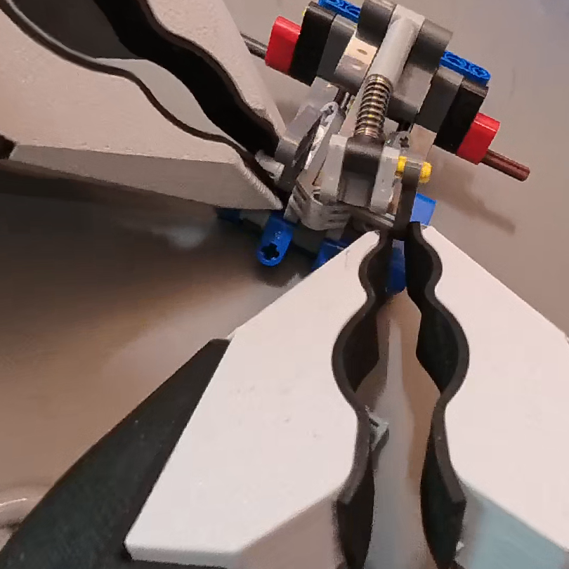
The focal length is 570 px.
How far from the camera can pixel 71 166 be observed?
120mm

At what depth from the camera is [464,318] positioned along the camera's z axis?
9.5 centimetres

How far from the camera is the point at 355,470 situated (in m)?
0.072

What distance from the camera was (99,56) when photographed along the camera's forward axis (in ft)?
0.526

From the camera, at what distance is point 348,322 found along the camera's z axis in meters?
0.098

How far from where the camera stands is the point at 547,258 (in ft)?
0.597
